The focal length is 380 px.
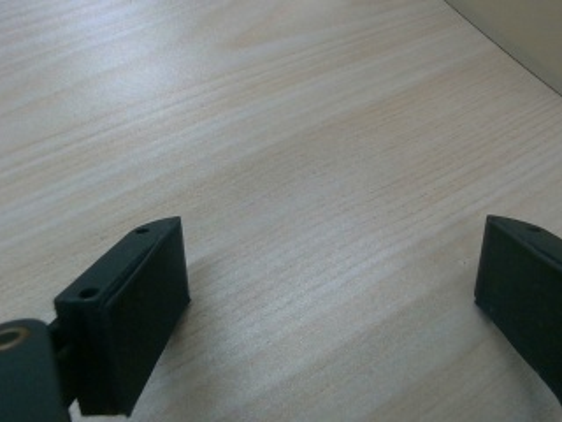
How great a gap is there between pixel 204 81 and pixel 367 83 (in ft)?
0.203

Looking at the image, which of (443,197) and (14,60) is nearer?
(443,197)

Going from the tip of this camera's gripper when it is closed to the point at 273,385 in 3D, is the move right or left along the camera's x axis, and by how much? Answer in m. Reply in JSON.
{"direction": "left", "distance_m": 0.018}

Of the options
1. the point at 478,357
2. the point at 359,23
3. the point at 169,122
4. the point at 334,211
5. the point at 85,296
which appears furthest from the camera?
the point at 359,23

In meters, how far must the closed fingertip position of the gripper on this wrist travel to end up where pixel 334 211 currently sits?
0.008

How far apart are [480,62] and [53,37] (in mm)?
173

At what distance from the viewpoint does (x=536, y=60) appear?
13.7 centimetres

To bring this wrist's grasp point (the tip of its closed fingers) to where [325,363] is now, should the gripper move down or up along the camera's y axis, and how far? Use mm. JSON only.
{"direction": "down", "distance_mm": 31}

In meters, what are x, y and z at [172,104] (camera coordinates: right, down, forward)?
(-0.039, -0.039, 0.140)

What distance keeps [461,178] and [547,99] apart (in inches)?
2.09

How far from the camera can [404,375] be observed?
93 mm

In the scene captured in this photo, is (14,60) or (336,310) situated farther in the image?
(14,60)

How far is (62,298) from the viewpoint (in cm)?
6.0

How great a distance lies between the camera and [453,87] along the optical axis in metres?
0.140

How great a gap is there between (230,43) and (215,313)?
11.0 centimetres

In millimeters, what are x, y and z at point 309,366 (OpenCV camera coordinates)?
(7, 39, 95)

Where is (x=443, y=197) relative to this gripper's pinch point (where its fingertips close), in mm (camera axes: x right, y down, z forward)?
(35, -12, 4)

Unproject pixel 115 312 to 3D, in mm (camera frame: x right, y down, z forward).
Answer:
(-26, 16, 62)

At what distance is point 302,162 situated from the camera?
12.6 centimetres

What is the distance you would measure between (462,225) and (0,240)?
5.42 inches

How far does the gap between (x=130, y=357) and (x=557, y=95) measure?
0.530ft

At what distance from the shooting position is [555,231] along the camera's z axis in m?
0.110

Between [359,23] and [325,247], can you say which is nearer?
[325,247]

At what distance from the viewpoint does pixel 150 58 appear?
0.502 ft

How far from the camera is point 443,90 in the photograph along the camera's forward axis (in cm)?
13.9

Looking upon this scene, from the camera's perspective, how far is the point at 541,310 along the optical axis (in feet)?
0.228

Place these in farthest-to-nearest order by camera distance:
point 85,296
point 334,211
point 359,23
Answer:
point 359,23, point 334,211, point 85,296
